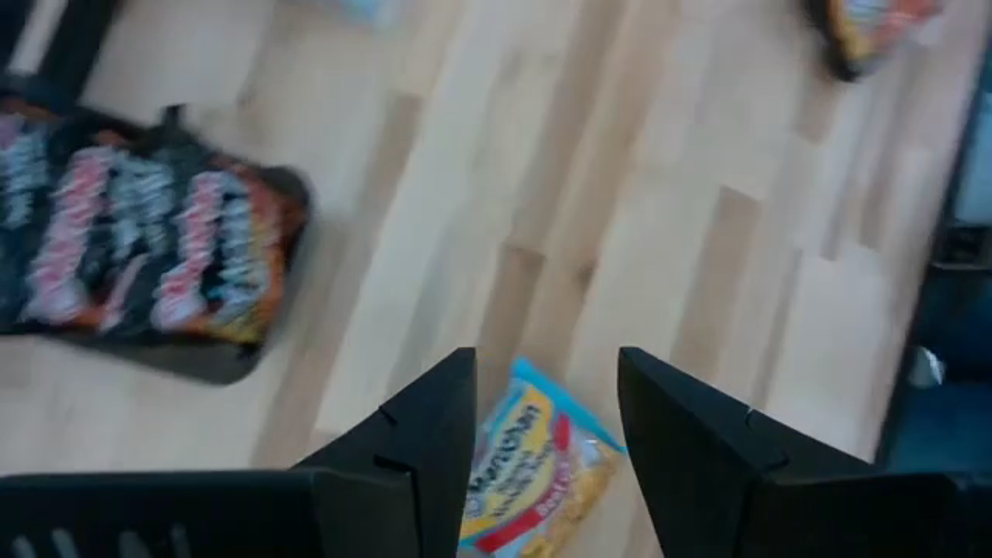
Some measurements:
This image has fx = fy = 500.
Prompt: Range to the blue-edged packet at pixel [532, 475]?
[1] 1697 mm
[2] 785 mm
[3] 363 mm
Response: 3

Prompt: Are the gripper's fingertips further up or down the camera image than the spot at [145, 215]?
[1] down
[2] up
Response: 1

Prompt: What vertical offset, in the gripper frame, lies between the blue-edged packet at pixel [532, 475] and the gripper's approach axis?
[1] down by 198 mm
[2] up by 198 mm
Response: 1

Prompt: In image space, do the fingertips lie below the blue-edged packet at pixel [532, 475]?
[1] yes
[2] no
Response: 2

